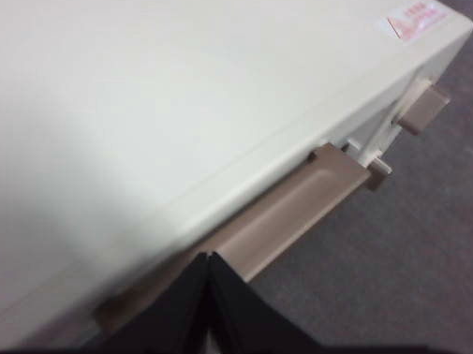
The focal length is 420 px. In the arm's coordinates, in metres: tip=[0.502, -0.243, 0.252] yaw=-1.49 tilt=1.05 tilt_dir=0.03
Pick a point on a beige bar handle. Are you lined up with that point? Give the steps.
Beige bar handle: pixel (276, 228)
Spot straight below the gripper: (205, 312)
Gap right in the picture ≈ 0.032 m
Gap up in the picture ≈ 0.043 m
Picture right, in the arm's axes = (cos(yaw), sin(yaw)) = (cos(-1.49), sin(-1.49)) = (0.081, -0.997)
Picture up, in the arm's axes = (-sin(yaw), cos(yaw)) = (0.997, 0.081)
Move = gap right × picture right + gap up × picture up = 0.032 × (0.081, -0.997) + 0.043 × (0.997, 0.081) = (0.045, -0.028) m
Goal = tip + move = (0.502, -0.243) + (0.045, -0.028) = (0.547, -0.271) m
Length of the move = √(0.045² + (-0.028)²) = 0.053 m
Lined up (within 0.02 m)? 0.053 ≥ 0.02, so no
